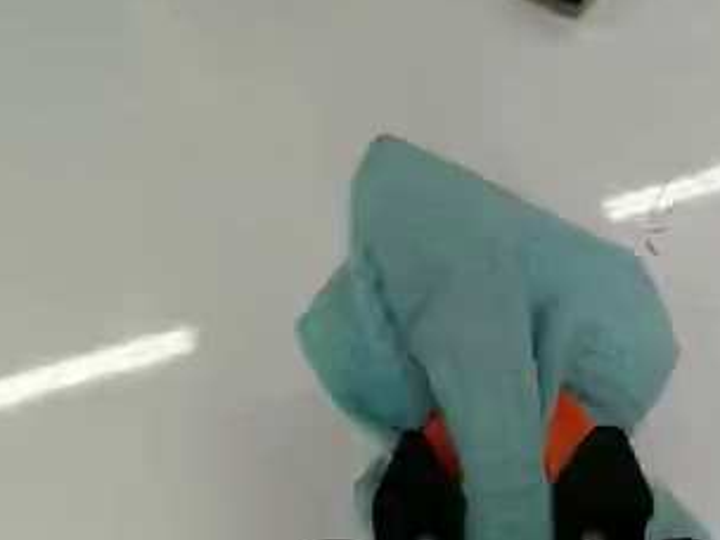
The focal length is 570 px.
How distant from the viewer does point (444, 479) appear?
4.46 inches

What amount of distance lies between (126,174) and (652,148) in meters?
0.327

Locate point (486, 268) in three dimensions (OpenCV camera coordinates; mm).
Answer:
(29, 0, 128)

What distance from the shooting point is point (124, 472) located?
33.0 cm

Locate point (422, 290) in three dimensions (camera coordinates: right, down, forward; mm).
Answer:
(15, 5, 131)

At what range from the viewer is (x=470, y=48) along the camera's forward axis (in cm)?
38.2

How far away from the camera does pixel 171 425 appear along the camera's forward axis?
33.3 cm

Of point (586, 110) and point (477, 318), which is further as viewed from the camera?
point (586, 110)

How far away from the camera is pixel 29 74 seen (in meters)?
0.450

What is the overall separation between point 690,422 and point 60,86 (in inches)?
17.66

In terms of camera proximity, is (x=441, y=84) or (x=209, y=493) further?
(x=441, y=84)

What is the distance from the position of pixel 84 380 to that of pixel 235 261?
10.3cm

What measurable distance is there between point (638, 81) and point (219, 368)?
1.016ft

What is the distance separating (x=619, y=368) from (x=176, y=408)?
266mm

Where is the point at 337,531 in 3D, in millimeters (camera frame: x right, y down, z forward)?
(-11, 134, 290)

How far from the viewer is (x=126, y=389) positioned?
13.68 inches

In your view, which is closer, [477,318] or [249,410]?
[477,318]

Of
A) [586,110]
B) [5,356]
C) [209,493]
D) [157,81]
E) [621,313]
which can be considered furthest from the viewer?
[157,81]

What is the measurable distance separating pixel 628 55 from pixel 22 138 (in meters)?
0.395

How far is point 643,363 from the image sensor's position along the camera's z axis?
0.430 ft

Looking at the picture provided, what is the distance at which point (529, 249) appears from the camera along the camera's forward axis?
13.7 centimetres

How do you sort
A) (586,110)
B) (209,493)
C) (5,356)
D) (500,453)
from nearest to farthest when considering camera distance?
(500,453)
(209,493)
(586,110)
(5,356)

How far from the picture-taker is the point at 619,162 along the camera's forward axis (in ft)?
1.072
